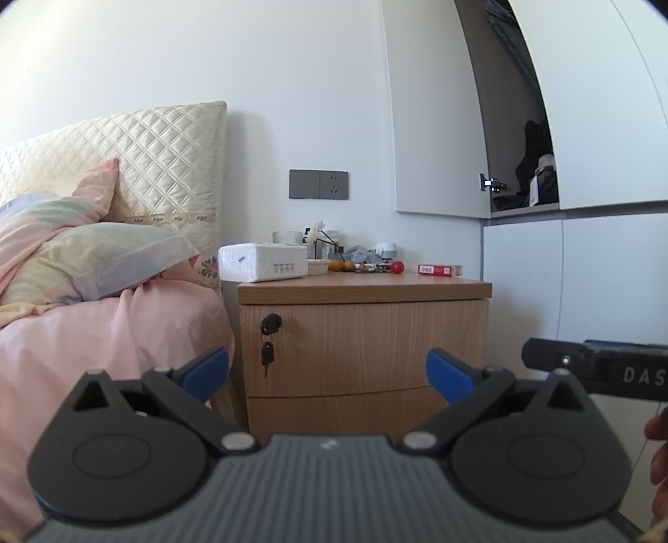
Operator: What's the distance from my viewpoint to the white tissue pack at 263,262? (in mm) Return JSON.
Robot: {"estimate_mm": 466}
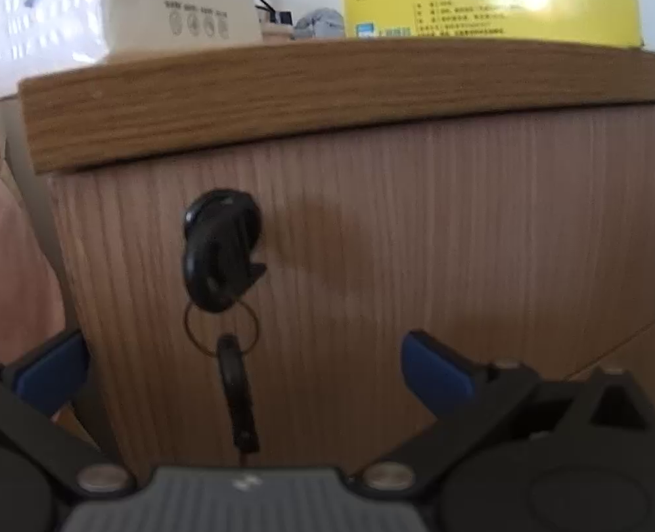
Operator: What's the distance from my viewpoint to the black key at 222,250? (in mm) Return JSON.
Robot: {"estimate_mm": 118}
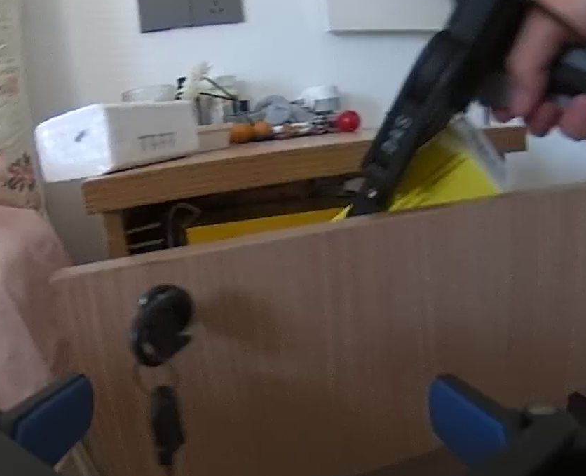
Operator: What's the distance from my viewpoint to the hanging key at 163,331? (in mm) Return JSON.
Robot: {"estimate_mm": 200}
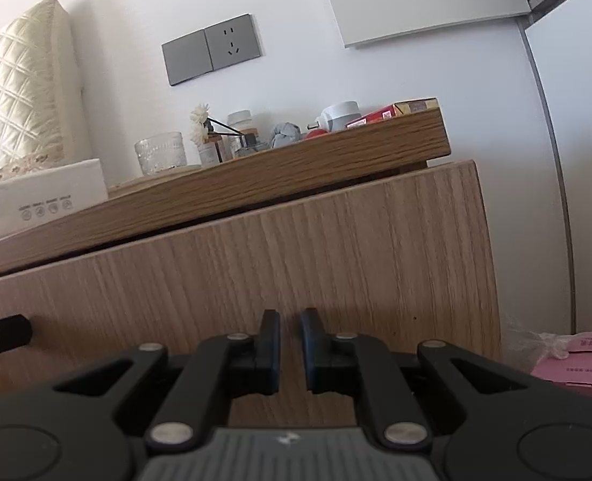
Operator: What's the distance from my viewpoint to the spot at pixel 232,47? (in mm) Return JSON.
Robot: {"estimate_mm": 643}
